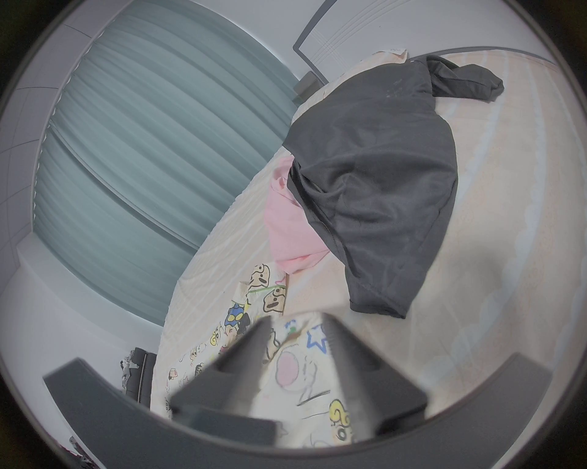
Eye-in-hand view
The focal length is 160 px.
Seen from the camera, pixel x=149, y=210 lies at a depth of 107.1 centimeters.
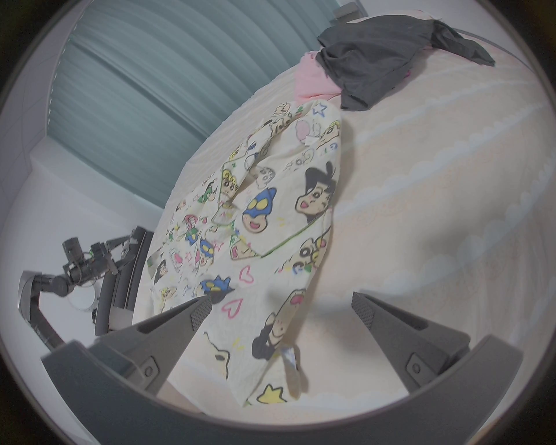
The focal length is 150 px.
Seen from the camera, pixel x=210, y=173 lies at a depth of 45.0 centimeters.
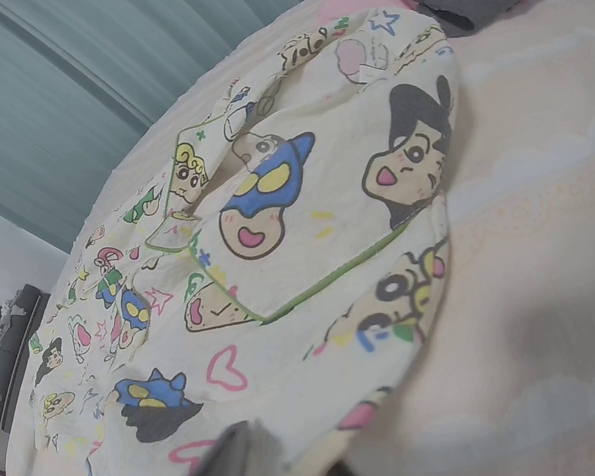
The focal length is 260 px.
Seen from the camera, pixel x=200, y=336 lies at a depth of 11.5 centimeters.
